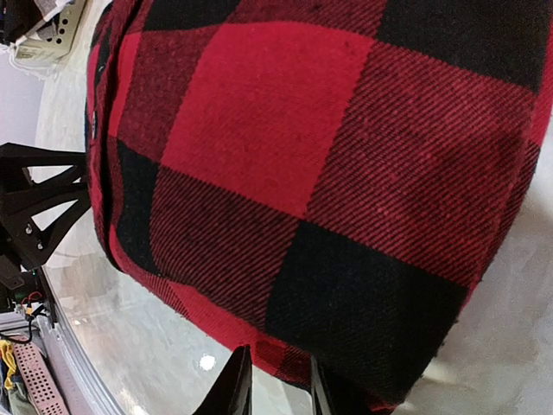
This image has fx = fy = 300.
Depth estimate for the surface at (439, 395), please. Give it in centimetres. About 7.2 cm from the camera.
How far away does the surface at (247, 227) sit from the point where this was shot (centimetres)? Roughly 7.5 cm from the viewpoint.
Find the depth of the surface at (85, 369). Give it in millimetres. About 302 mm from the camera.
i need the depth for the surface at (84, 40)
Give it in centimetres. Maybe 27.1 cm.
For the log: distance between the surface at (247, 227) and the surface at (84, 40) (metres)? The distance is about 0.370 m.
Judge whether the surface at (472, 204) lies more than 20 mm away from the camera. yes
